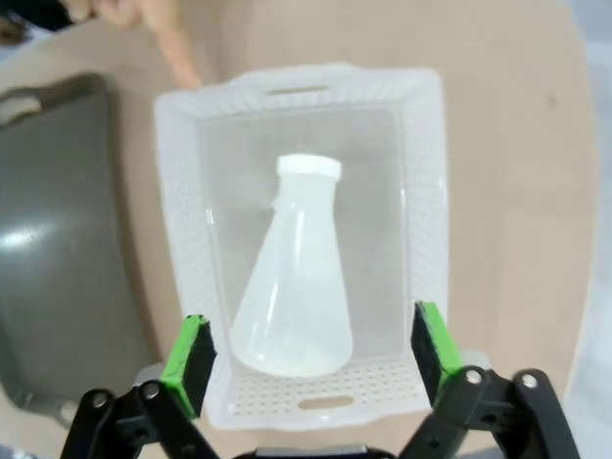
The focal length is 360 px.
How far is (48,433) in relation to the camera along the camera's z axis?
41.6 cm

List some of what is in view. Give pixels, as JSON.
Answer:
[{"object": "basket", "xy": [428, 189]}]

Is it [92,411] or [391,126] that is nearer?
[92,411]

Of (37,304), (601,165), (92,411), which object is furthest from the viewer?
(37,304)

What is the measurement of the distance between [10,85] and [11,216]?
175mm

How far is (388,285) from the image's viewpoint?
13.11 inches

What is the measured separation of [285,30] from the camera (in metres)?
0.320

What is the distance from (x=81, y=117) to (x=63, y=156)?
48mm

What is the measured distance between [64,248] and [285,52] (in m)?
0.320

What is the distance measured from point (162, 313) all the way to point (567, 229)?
442mm

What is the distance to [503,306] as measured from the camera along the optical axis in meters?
0.321

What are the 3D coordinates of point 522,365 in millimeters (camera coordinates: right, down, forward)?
(240, 148, 325)

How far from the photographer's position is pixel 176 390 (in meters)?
0.100

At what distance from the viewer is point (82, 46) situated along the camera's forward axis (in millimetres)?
312

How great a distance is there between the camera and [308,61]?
321 millimetres

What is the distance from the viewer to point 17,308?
353 millimetres

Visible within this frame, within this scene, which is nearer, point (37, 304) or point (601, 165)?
point (601, 165)

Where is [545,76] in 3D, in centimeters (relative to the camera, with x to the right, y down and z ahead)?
(25.6, -16.4, 29.6)
